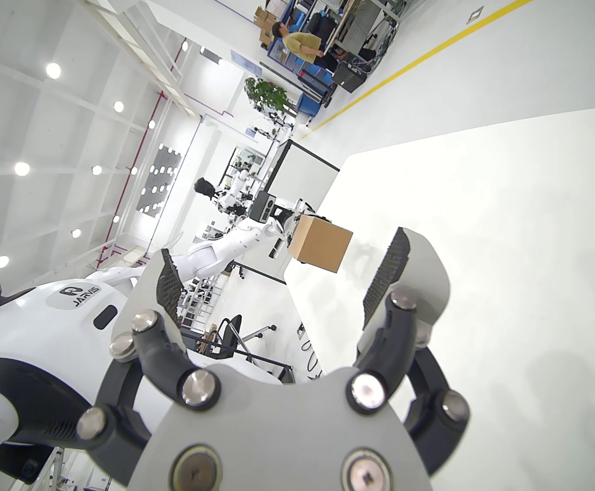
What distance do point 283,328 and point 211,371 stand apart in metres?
2.370

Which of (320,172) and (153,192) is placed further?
(153,192)

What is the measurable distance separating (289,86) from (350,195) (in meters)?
5.344

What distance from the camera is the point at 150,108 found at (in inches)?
211.14

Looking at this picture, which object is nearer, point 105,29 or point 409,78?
point 409,78

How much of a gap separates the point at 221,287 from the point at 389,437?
619.9cm

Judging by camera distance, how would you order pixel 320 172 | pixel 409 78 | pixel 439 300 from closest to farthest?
pixel 439 300 → pixel 320 172 → pixel 409 78

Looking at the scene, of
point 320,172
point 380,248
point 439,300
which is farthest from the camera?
point 320,172

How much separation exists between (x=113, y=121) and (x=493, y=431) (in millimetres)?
6157

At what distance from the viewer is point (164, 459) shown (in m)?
0.043

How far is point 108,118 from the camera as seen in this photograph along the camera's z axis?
4.151 metres

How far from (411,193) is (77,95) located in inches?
202.30

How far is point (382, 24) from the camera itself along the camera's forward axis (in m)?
3.683

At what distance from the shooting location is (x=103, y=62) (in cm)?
349.4

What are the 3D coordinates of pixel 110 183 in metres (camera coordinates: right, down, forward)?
(-4.137, -1.251, 4.997)

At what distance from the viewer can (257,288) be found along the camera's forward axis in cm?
364.9

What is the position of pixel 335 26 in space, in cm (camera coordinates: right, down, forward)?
(80.5, -362.3, 356.1)

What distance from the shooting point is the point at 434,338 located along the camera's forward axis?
0.316 meters

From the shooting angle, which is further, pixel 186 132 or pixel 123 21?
pixel 186 132

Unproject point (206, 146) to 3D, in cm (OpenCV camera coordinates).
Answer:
(-225.0, -246.6, 595.6)

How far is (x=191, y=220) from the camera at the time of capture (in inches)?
230.31

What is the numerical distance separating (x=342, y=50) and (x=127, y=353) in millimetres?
5071

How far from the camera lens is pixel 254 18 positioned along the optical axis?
13.904 ft
